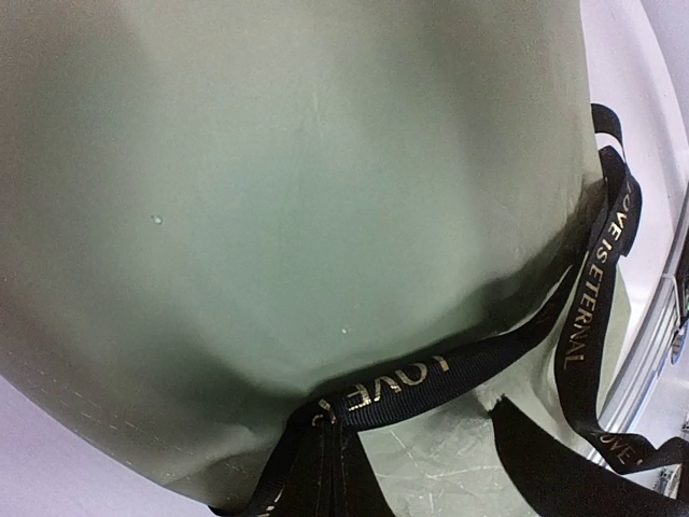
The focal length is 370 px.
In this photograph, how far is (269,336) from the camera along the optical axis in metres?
0.081

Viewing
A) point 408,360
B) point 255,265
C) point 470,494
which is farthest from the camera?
point 470,494

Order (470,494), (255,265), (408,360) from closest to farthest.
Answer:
(255,265) < (408,360) < (470,494)

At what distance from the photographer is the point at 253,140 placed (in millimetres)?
73

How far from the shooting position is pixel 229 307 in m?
0.076

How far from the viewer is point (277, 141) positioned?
7.5 cm

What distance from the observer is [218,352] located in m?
0.076

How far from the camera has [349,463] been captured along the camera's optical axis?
0.071 m

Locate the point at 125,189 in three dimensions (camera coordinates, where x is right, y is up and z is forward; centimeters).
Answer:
(-4.1, 1.2, 6.2)

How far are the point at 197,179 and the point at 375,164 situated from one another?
4.2 cm

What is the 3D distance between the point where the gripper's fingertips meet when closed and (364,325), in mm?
34

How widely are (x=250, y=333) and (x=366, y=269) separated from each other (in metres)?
0.032

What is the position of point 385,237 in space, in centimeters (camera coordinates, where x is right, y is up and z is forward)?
(1.3, 0.4, 9.1)

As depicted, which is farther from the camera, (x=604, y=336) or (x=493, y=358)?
(x=604, y=336)

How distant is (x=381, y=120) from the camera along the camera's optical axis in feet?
0.280

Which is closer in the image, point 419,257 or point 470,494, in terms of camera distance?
point 419,257

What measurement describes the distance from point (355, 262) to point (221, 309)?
0.110 feet

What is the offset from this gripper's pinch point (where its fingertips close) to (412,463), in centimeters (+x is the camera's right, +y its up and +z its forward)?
(2.7, -2.3, 1.9)

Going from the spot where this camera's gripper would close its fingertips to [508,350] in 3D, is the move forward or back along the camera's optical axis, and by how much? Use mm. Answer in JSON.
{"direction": "forward", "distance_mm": 24}

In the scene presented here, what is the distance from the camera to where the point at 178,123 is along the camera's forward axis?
6.5cm

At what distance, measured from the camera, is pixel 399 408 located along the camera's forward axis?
9.3cm

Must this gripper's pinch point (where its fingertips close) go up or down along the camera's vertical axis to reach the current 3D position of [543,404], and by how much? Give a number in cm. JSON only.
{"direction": "down", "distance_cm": 2.1}

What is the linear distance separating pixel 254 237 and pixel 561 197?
0.124 meters

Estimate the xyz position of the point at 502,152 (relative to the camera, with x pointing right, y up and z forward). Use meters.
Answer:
(0.054, 0.032, 0.108)

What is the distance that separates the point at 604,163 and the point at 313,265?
0.184 meters

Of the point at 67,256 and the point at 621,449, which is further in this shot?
the point at 621,449

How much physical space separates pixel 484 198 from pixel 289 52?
7.1cm
